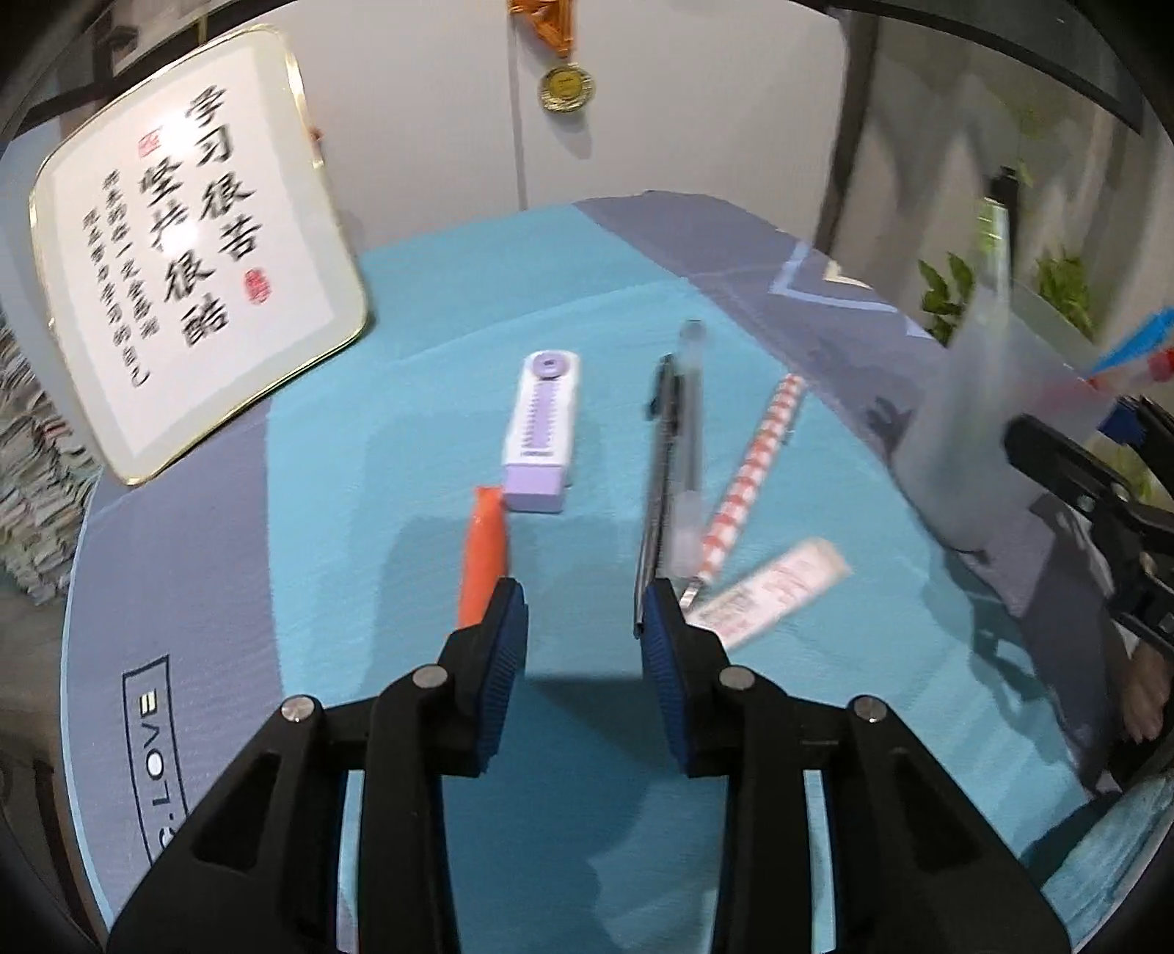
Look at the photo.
So which is further, the red-checked pencil or the white eraser? Use a full sentence. Depth comparison of the red-checked pencil and the white eraser: the farther is the red-checked pencil.
Tell me if the purple-and-white correction tape would slide into a 1 centimetre opening without touching the sides. (Y/N) N
how far away is the purple-and-white correction tape from the camera in this shot
Measure in centimeters. No need to be exact. Use a full sentence. Looking through the camera, the purple-and-white correction tape is about 16 centimetres away.
Can you see whether the orange marker or the dark pen is farther from the camera? Use a full sentence. Of the orange marker and the dark pen, the more distant from the viewpoint is the dark pen.
Tell me the distance between the camera and the teal mat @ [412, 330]. Measure in centimeters. No need to be exact. Use a full sentence. From the viewpoint of this photo, the teal mat is 23 centimetres away.
